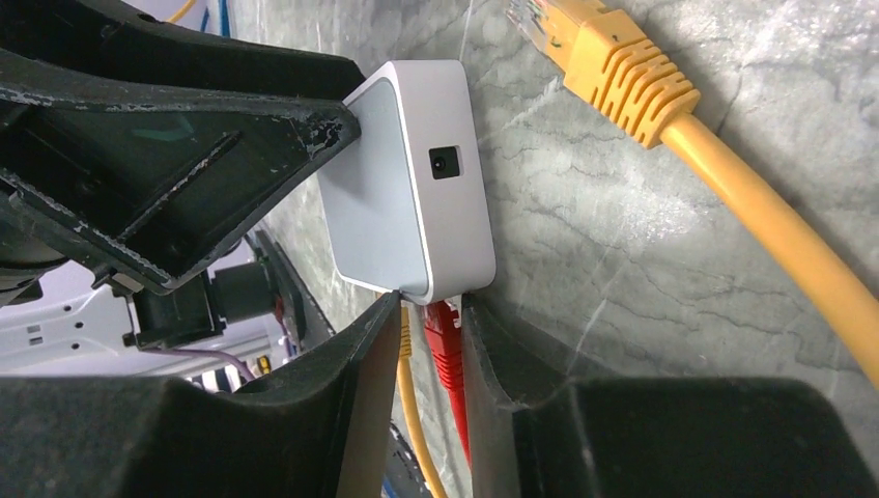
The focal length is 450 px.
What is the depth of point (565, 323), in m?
0.114
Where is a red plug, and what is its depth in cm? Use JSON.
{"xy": [441, 316], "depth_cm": 14.2}
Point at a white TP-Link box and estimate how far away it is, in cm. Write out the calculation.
Position in the image: (401, 182)
Edges: (381, 66), (420, 303)
Apparent span = √((420 − 381)² + (303 − 66)²) = 240 px
True span ≈ 6.8 cm
Depth = focal length × true span ÷ apparent span = 450 × 6.8 ÷ 240 = 12.8 cm
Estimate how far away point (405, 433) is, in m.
0.247
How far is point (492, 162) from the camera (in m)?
0.126
